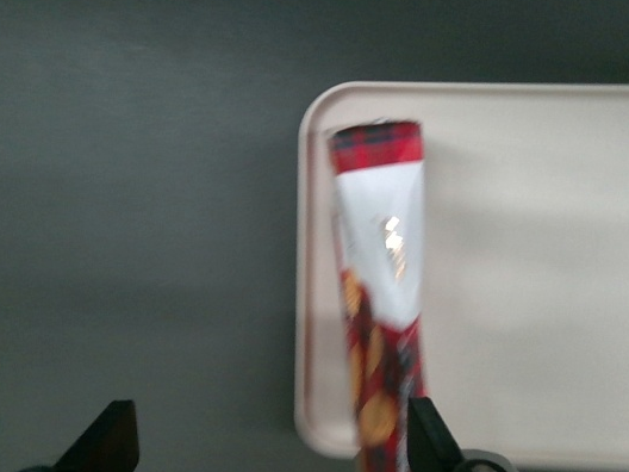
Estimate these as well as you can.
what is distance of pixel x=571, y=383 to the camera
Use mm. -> 333 millimetres
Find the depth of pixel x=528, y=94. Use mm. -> 301 millimetres
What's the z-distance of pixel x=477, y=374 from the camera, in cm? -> 33.3 centimetres
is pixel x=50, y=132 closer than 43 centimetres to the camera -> yep
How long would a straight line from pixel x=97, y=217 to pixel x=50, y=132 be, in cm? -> 6.4 centimetres
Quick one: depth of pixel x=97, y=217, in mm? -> 323 millimetres
